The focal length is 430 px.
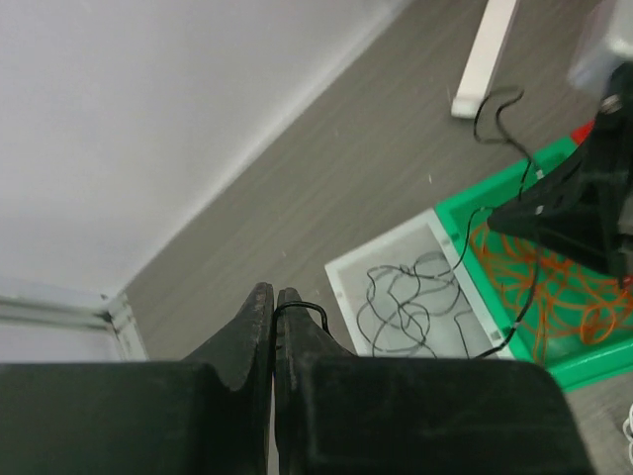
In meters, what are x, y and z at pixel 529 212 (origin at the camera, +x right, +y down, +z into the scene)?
(0.128, -0.015, 0.269)

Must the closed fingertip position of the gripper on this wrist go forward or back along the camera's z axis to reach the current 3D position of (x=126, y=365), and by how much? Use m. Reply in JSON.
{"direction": "back", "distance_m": 0.115}

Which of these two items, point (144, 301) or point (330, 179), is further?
point (144, 301)

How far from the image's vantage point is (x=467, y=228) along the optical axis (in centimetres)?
41.3

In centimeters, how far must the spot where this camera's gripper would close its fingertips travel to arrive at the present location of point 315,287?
38.2

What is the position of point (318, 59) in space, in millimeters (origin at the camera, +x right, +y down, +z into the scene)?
(2, -243, 587)

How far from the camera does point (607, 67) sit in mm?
159

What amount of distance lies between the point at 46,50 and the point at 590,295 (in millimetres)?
559

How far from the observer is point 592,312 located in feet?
1.279

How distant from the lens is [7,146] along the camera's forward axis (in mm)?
441

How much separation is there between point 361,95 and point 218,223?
0.888ft

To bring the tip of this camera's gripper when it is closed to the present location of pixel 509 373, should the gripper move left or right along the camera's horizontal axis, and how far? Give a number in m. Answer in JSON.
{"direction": "right", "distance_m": 0.031}

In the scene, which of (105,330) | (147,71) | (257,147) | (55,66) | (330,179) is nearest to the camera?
(55,66)

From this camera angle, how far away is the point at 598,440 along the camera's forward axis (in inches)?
14.65

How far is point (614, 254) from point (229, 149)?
494mm

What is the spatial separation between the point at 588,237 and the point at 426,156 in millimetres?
266

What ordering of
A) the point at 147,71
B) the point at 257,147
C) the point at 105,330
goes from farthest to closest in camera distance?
the point at 105,330 → the point at 257,147 → the point at 147,71

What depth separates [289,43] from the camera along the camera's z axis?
0.543 metres

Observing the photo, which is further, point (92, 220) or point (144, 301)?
point (144, 301)

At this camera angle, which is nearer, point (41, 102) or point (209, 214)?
point (41, 102)

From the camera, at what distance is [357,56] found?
590 mm

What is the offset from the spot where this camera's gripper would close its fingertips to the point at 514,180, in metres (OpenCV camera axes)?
(0.186, -0.068, 0.235)

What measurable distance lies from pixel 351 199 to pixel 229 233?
19.0 centimetres

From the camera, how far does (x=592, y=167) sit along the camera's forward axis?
0.205 m

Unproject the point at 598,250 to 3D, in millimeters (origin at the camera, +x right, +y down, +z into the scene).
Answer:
(162, 8, 259)

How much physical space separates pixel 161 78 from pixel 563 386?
0.504m

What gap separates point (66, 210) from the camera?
53.9 cm
